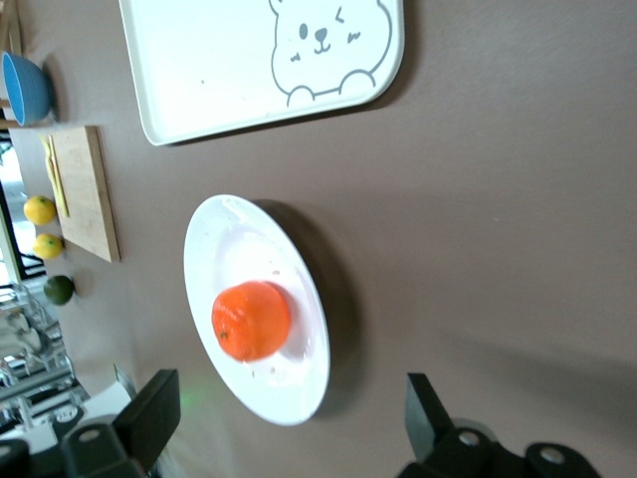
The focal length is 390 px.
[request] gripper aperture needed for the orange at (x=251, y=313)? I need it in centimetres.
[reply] Approximately 6.9 centimeters.
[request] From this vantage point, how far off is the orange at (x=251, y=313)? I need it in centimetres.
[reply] Approximately 33.2 centimeters.
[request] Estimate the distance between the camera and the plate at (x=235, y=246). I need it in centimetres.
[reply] Approximately 39.6 centimeters.
